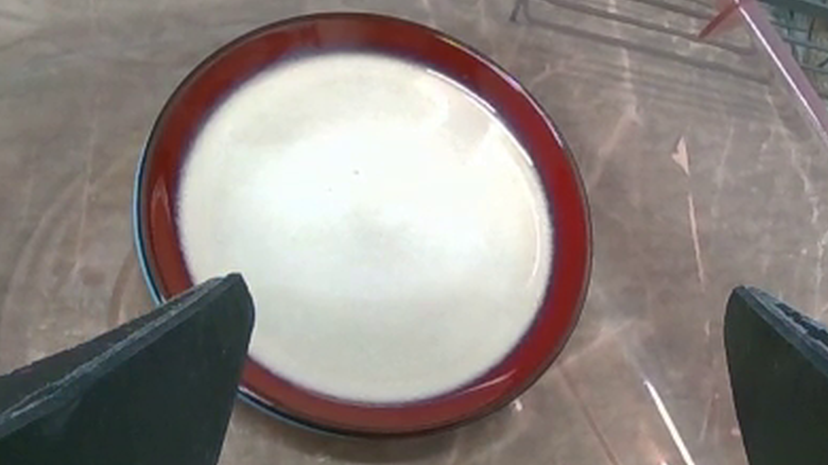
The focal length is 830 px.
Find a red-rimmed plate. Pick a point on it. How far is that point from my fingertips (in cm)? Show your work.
Where the fingertips would meet: at (484, 304), depth ≈ 14.9 cm
Red-rimmed plate: at (347, 158), depth ≈ 38.0 cm
Forward = object depth - fingertip depth = 38.0 - 14.9 = 23.1 cm
Right of the fingertips ≈ -7.2 cm
Down from the fingertips ≈ -3.9 cm
Distance = sqrt(forward^2 + right^2 + down^2) = sqrt(23.1^2 + (-7.2)^2 + (-3.9)^2) = 24.5 cm
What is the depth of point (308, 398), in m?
0.332
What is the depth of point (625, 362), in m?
0.426
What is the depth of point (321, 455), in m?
0.352
